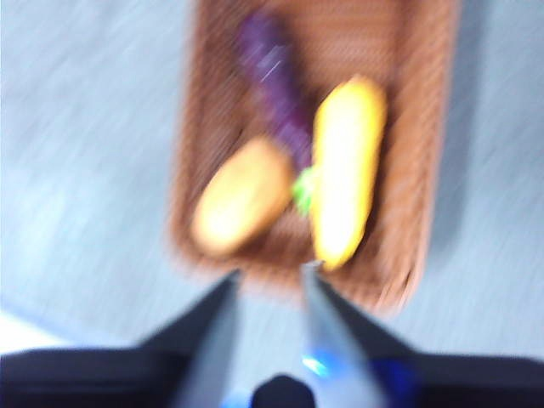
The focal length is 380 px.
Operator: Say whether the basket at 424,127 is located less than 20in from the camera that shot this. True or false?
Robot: True.
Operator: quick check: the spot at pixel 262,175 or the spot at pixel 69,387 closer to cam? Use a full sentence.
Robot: Looking at the spot at pixel 262,175 and the spot at pixel 69,387, what sits nearer the lens is the spot at pixel 69,387.
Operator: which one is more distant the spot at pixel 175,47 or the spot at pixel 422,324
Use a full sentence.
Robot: When the spot at pixel 175,47 and the spot at pixel 422,324 are compared by camera distance, the farther is the spot at pixel 175,47.
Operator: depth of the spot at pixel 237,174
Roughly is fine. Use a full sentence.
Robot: The camera is separated from the spot at pixel 237,174 by 11in.
